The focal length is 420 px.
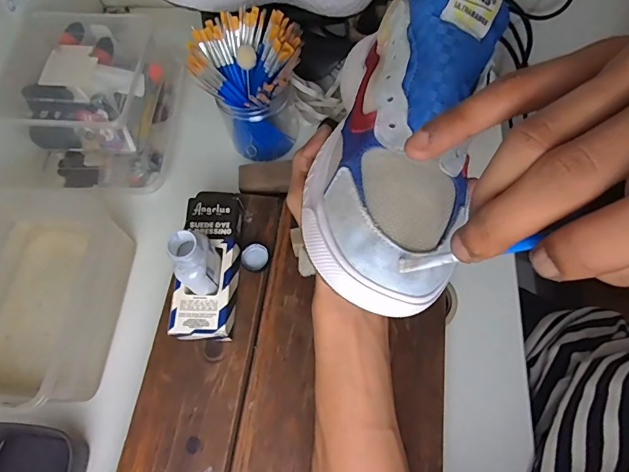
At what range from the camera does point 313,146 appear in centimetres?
31.3

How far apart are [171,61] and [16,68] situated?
0.585 ft

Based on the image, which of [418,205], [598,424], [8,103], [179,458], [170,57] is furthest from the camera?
[170,57]

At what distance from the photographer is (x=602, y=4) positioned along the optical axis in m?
0.716

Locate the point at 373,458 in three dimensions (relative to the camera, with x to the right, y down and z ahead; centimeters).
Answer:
(3.9, 14.8, 28.2)

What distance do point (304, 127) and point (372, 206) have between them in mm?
352

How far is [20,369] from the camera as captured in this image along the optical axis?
45.7cm

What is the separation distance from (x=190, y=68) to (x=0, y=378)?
381 mm

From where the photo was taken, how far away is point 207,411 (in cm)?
39.3

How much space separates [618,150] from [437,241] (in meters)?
0.109

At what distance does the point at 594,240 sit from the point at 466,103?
0.227 ft

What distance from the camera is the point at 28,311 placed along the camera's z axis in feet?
1.555

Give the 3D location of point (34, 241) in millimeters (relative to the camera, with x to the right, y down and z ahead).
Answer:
(-322, 7, 483)

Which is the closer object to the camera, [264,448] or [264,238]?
[264,448]

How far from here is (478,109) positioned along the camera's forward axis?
0.160 m

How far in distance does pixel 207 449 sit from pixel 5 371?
0.246 metres

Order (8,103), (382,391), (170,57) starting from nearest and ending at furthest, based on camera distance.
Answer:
1. (382,391)
2. (8,103)
3. (170,57)

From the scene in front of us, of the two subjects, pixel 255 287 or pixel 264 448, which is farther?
pixel 255 287

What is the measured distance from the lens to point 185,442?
38.2 cm

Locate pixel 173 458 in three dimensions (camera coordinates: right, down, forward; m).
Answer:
(-0.126, 0.199, 0.377)

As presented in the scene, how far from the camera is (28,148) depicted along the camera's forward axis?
1.619 feet

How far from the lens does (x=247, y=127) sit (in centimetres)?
50.6

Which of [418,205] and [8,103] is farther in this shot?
[8,103]
